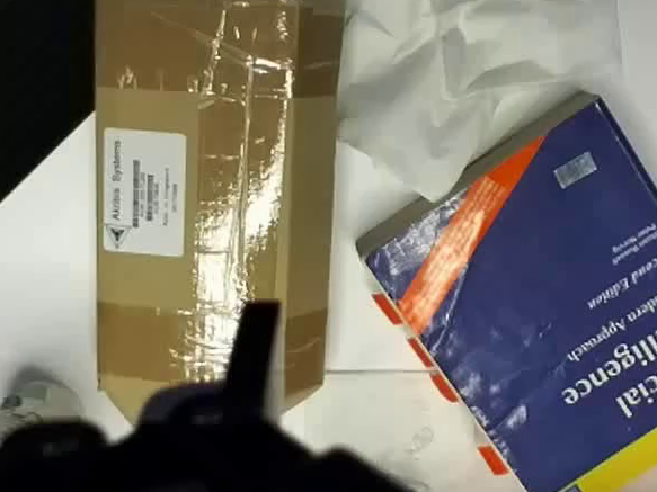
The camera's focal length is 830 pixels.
Between pixel (325, 178) and pixel (422, 471), the greater distance from the camera belongs to pixel (422, 471).
The Euclidean distance from pixel (255, 10) to pixel (589, 218) measures 24.6 cm.
Seen from the camera, pixel (589, 218) lies at a depth of 52.7 cm.
Of pixel (255, 10) and pixel (94, 303), nearest the camera position is pixel (255, 10).
The distance between the lens and pixel (484, 233) is 52.7 cm.
